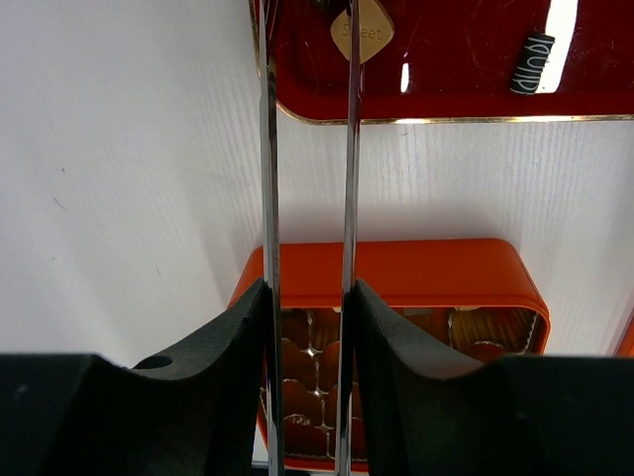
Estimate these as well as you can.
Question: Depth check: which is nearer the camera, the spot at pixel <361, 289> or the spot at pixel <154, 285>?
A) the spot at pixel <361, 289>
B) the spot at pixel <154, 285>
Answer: A

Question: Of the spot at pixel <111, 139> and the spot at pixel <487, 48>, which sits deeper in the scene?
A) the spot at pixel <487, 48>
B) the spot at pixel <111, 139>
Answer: B

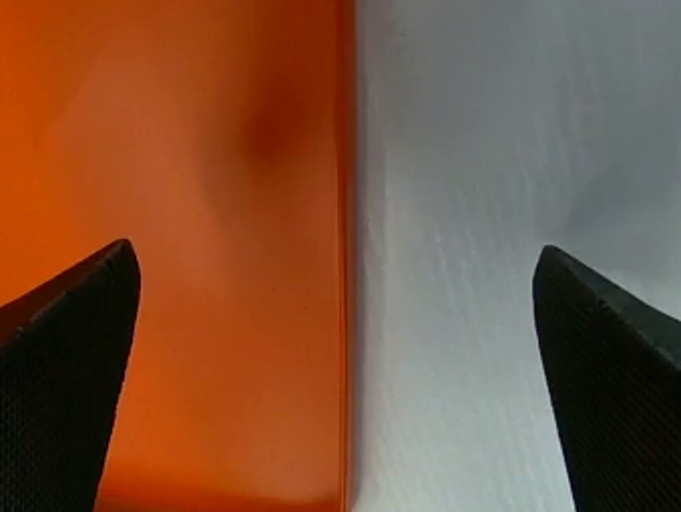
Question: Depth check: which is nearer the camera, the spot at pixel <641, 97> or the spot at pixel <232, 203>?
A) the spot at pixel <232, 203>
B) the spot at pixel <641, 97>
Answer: B

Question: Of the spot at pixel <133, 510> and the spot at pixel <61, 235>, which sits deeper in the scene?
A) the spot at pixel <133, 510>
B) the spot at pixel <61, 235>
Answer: A

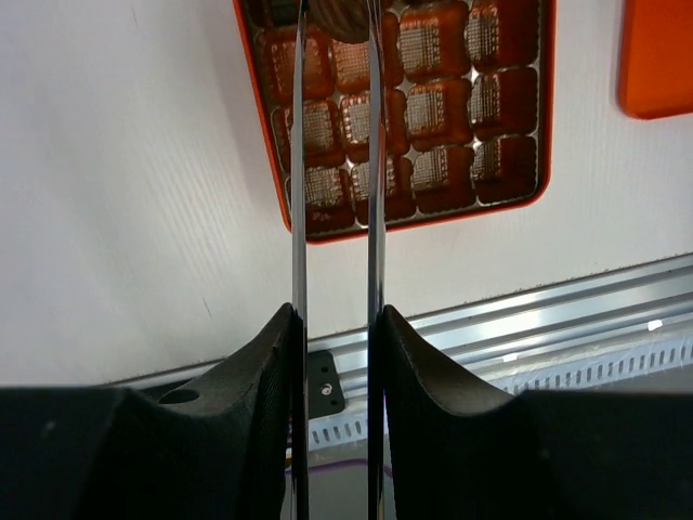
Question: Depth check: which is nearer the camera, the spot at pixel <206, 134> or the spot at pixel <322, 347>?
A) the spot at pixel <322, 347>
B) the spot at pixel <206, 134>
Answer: B

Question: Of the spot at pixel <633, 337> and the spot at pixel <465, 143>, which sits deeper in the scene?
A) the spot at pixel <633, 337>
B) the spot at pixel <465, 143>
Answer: A

